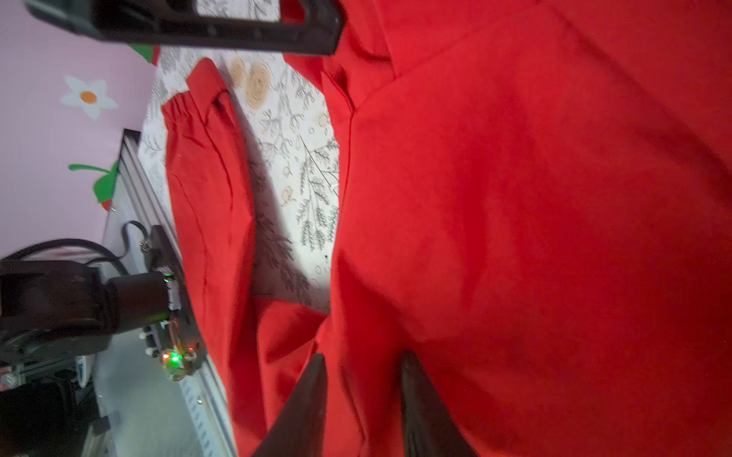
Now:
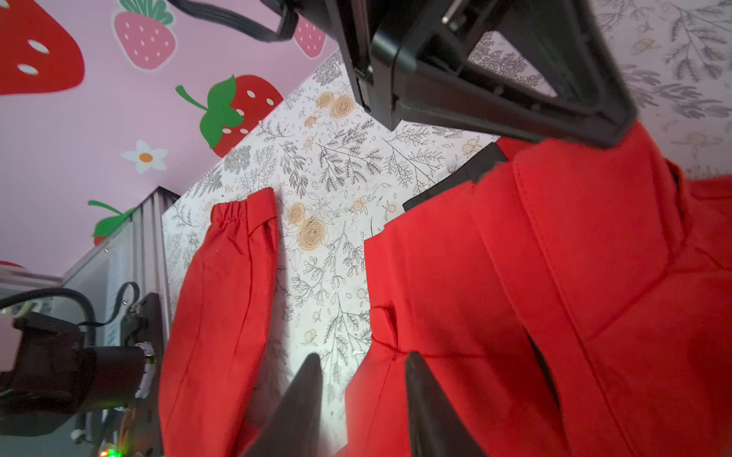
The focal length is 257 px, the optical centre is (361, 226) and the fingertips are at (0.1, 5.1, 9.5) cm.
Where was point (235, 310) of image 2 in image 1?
[222, 208]
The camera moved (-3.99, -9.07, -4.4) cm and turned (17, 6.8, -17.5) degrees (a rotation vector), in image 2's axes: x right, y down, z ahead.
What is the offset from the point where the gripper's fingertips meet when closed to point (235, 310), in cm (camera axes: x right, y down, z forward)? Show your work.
Same point in image 1: (222, 208)
Lens distortion: small
Without the rotation = (222, 208) rotated by (-17, -6.8, 17.5) degrees = (181, 236)
Disparity in y = 236 - 310 = -74 px
Pixels from centre = 236 - 226 = 10 px
Depth = (focal length * move down - pixels from centre * move ahead) / disparity = (257 * (-9.07) - 10 * (-4.4)) / (-74) = (-2330.99 - (-44)) / (-74) = -2286.99 / (-74) = 30.9 cm
Right of the camera ≈ -15.2 cm
Down from the camera ≈ 9.5 cm
From the fingertips = (right, down, depth) - fingertips = (-15.2, 9.5, 30.9) - (0.1, 5.1, 9.5) = (-15.3, 4.4, 21.4) cm
Between the fingers? no
